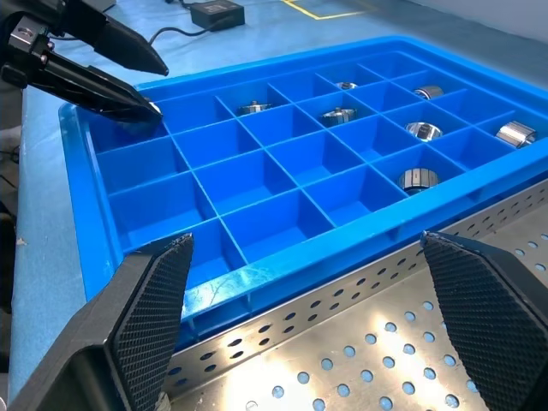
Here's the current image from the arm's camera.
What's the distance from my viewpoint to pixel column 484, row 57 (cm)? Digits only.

53.1

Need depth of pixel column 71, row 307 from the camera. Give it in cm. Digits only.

21.5

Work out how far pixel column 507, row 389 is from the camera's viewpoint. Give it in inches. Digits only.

2.7

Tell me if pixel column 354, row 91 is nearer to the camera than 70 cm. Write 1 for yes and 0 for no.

1

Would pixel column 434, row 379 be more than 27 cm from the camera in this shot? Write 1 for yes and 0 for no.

0

